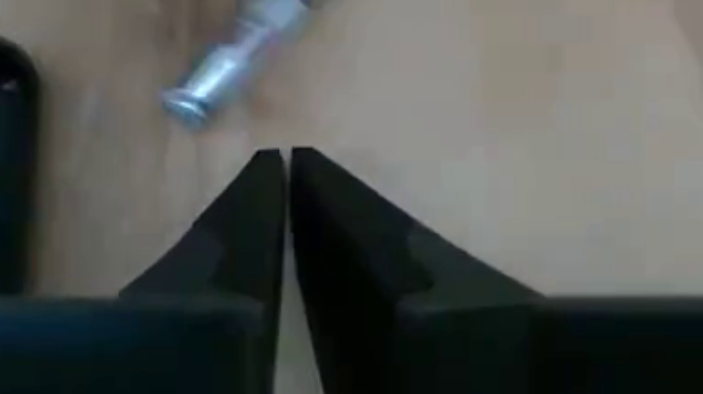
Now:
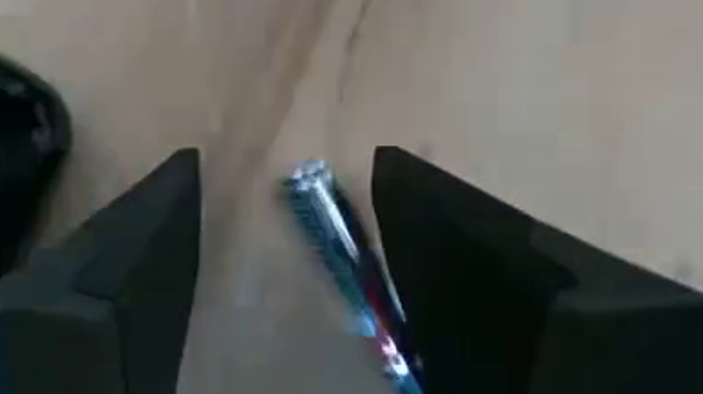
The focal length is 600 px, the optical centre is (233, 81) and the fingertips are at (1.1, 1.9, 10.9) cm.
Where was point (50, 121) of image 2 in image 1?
[14, 70]
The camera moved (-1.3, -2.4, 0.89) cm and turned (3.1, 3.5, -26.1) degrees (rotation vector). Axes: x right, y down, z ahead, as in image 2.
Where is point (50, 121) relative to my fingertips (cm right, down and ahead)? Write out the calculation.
In image 1: (14, 70)
Lens distortion: small
Corrected for the turn = (14, 70) rotated by (-3.1, -3.5, 26.1) degrees = (-6, -4)
Shift in y = -4 - 121 = -125 px
Pixels from centre = -4 - 81 = -85 px
Depth = (focal length * move down - pixels from centre * move ahead) / shift = (600 * (-2.4) - (-85) * 0.89) / (-125) = (-1440 - (-75.65)) / (-125) = -1364.35 / (-125) = 10.9 cm
Right of the camera = (x - centre x) * depth / focal length = (50 - 233) * 10.9 / 600 = -3.3 cm
Down from the camera = (y - centre y) * depth / focal length = (121 - 81) * 10.9 / 600 = 0.7 cm
Offset = (right, down, depth) - fingertips = (-3.3, 0.7, 10.9) - (1.1, 1.9, 10.9) = (-4.4, -1.2, 0.0) cm
Would the fingertips close on that exact spot? maybe
